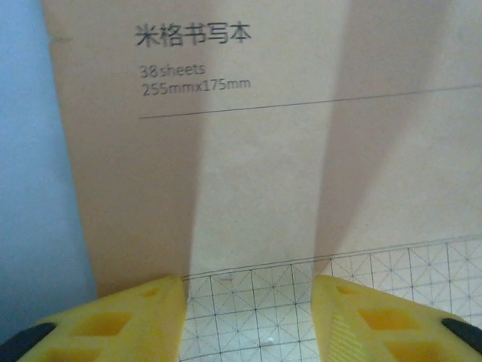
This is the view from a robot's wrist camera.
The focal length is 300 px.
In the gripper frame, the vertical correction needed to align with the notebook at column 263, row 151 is 1.6 inches up.
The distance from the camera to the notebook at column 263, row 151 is 3.5 inches.
